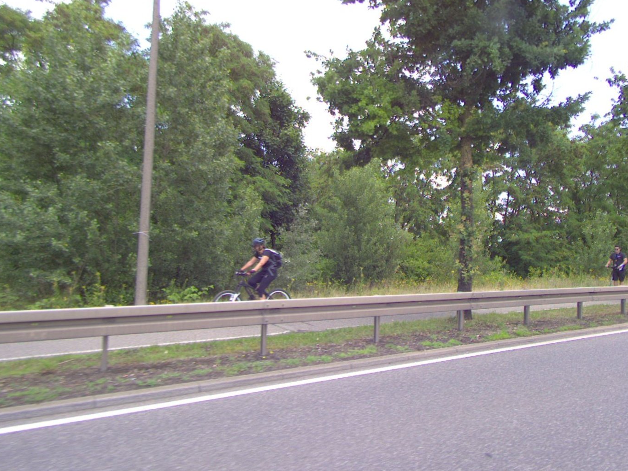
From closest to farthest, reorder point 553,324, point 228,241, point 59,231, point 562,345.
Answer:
point 562,345 → point 553,324 → point 59,231 → point 228,241

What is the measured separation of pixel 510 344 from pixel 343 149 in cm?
642

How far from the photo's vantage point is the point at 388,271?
18339 mm

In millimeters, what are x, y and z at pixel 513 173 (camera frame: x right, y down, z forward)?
(14091, -4237, 31930)

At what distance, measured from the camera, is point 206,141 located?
10.7m

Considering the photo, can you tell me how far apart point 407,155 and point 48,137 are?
852 cm

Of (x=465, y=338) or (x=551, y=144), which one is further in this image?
(x=551, y=144)

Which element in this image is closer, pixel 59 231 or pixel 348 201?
pixel 59 231

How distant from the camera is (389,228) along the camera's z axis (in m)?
18.1

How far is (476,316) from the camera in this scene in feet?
31.1

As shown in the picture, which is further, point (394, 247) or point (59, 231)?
point (394, 247)

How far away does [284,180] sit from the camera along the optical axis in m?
20.9

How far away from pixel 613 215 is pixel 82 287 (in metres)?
34.2

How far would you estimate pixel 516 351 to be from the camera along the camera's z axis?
6.87 m

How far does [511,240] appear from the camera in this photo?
29604 millimetres

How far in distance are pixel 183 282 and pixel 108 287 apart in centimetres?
255

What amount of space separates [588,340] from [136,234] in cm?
960

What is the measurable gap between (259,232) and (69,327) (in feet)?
32.2

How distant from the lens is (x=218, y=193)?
12.7 m

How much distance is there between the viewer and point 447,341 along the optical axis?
723 centimetres

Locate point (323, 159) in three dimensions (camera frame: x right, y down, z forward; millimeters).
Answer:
(631, -4824, 30238)

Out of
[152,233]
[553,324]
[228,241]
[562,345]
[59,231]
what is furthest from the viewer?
[228,241]

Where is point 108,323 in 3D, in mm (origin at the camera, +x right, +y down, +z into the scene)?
(-2219, 918, 4918)
